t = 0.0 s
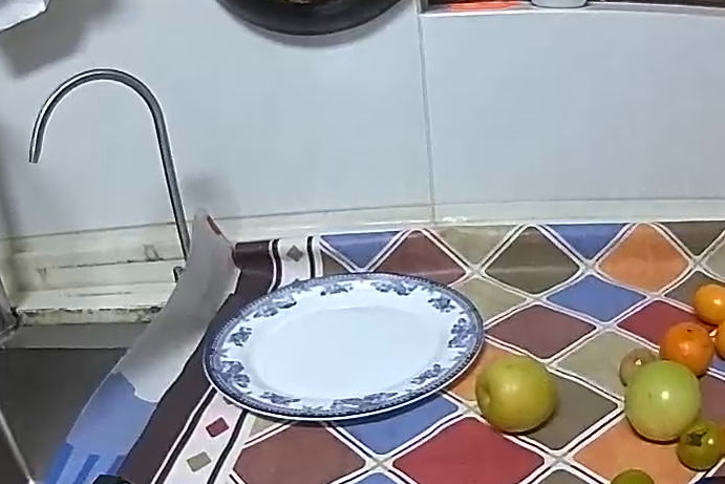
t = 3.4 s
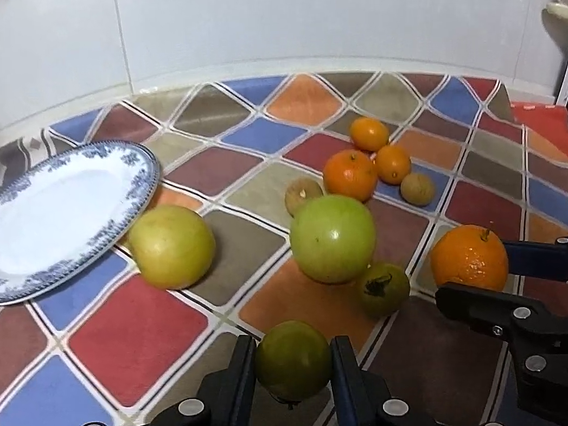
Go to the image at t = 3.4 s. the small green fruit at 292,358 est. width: 1 in
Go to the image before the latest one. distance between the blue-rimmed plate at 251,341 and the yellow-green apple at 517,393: 9 in
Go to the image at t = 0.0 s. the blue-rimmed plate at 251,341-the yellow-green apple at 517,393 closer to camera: The yellow-green apple
